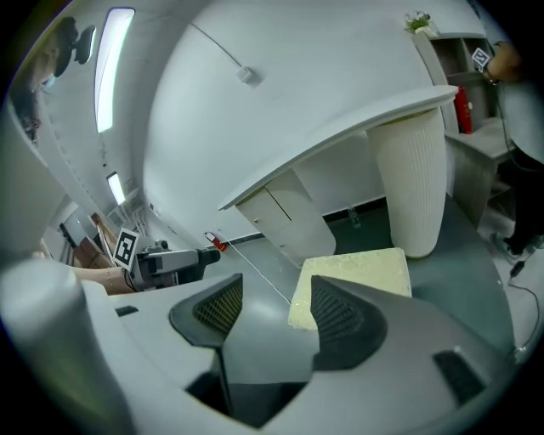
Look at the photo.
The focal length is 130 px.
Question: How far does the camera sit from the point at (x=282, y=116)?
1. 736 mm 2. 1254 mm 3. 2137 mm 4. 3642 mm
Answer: 1. 736 mm

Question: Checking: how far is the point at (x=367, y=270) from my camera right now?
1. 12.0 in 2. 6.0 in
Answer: 1. 12.0 in

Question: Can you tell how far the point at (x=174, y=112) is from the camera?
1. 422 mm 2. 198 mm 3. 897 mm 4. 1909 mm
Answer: 3. 897 mm

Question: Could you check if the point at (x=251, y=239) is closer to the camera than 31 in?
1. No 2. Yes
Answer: 1. No

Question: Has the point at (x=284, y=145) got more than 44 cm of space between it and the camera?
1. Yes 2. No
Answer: 1. Yes

